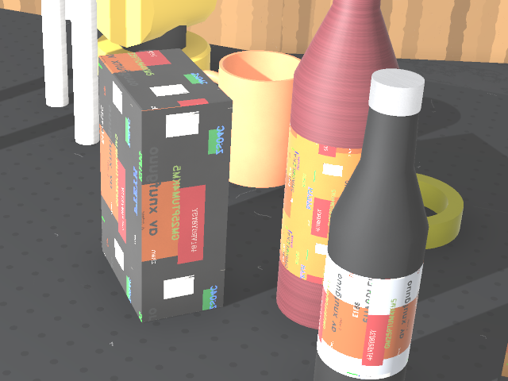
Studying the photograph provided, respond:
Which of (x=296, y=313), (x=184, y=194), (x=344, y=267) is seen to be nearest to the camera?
(x=344, y=267)

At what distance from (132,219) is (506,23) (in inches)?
125.95

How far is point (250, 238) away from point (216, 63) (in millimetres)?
428

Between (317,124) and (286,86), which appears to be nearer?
(317,124)

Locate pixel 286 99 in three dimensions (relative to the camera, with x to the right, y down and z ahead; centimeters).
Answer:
(3.0, -8.3, 89.0)

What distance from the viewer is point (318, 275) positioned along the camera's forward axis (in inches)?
27.83

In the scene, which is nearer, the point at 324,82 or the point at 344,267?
the point at 344,267

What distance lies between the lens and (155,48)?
1127 millimetres

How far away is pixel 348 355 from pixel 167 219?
16.6 cm

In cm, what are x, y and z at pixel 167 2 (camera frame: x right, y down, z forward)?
(-9.6, -20.8, 108.1)

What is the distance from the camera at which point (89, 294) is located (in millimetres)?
752

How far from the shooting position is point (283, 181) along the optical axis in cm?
93.1

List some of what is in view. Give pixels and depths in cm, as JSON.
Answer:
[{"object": "mug", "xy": [258, 114], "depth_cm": 89.0}]

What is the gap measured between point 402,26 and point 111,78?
307.5 centimetres

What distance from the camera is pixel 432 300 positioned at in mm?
771

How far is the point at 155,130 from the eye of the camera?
654mm

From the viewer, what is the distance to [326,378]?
0.630 metres

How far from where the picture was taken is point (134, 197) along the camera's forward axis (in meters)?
0.691
